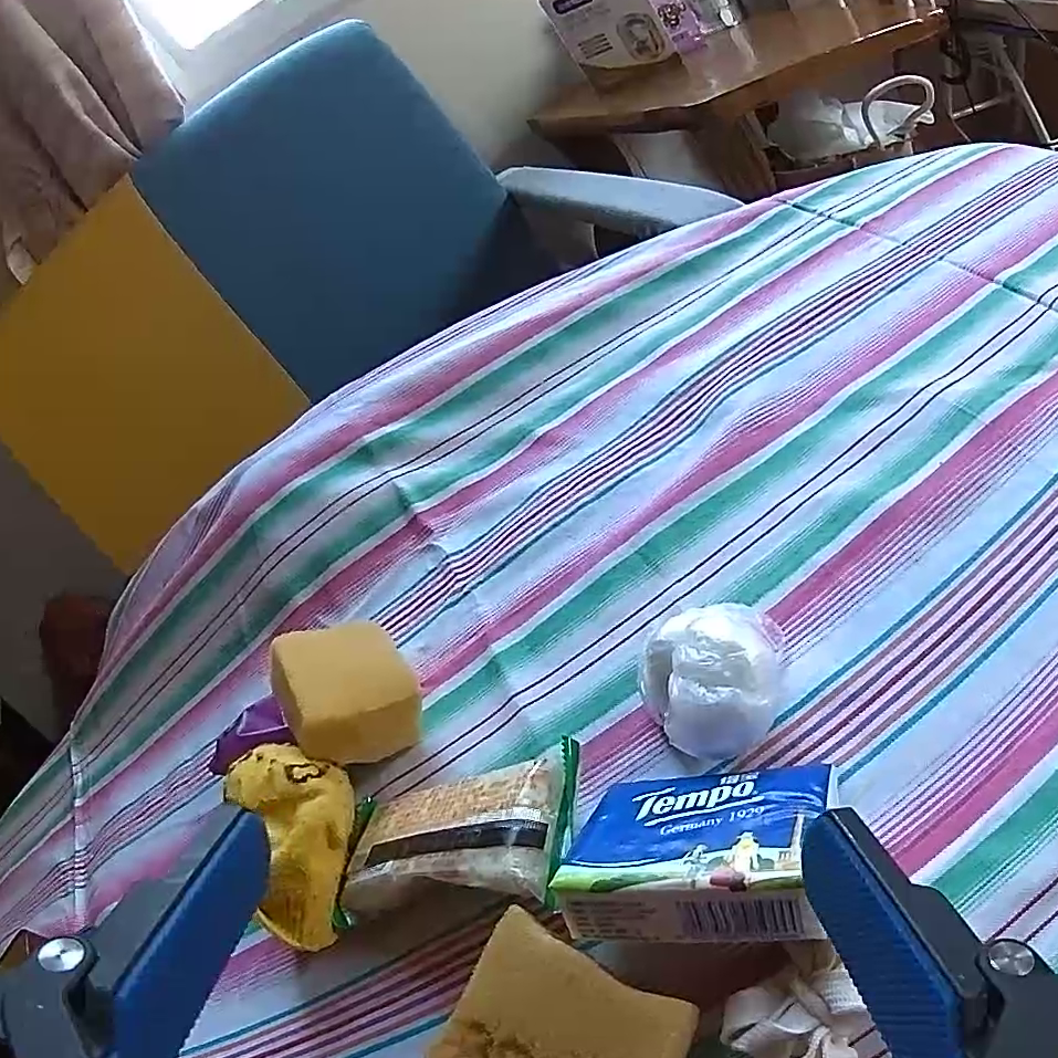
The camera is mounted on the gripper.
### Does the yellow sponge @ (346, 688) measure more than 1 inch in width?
Yes

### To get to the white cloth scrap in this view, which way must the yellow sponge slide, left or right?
Right

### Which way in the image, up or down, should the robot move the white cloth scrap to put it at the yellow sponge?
Up

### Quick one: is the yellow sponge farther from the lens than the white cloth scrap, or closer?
Farther

